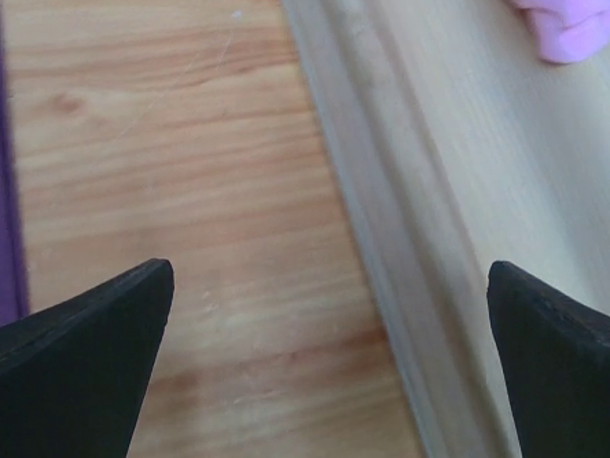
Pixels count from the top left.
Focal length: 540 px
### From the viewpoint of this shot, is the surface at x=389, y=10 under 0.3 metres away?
yep

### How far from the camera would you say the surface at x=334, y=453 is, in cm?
18.6 centimetres

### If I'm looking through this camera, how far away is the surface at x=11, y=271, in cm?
18.3 centimetres

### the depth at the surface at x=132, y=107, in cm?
21.3 centimetres

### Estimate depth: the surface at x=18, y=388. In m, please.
0.087 metres

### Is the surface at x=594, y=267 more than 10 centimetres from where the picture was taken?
yep

